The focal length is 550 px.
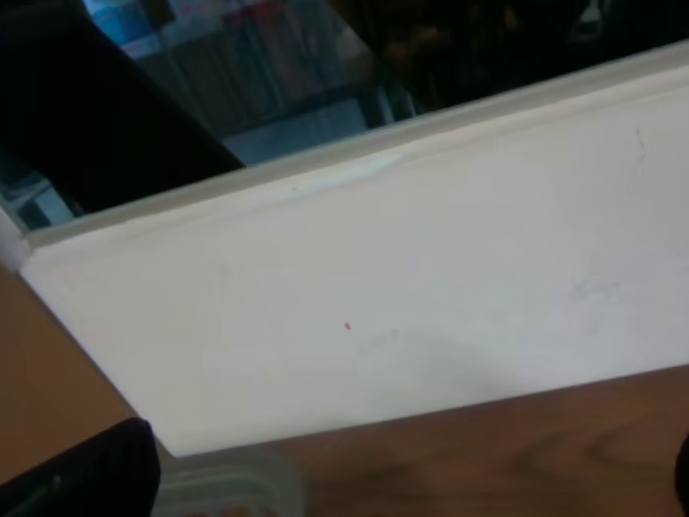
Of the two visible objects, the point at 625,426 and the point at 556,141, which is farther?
the point at 625,426

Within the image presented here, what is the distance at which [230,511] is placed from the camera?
1.368 feet

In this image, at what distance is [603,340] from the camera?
0.627 metres

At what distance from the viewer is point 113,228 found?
2.170 ft

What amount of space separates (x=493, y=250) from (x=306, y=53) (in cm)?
28.6

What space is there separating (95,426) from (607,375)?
662mm

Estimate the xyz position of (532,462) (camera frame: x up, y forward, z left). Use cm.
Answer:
(-23.4, 60.9, -21.7)

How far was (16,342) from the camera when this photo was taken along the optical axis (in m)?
0.688

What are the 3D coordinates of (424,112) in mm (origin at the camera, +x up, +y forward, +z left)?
(155, 577, -86)

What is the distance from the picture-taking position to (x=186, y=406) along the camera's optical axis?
0.802 metres

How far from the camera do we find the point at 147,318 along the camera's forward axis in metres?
0.723

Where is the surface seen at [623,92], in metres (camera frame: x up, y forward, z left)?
(0.156, 0.482, -0.260)

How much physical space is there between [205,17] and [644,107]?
1.440ft

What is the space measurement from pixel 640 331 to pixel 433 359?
0.252 metres

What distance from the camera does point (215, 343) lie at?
72.8cm

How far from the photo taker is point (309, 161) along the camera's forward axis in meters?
0.599

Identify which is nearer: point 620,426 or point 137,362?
point 620,426

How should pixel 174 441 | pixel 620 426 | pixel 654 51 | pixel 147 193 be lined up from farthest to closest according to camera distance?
pixel 174 441 > pixel 147 193 > pixel 620 426 > pixel 654 51

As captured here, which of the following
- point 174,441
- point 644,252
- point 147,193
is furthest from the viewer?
point 174,441

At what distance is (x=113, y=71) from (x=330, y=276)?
31.8cm

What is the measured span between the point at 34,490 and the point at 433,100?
0.550 meters

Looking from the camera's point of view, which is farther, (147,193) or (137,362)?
(137,362)

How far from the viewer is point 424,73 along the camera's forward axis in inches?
21.92
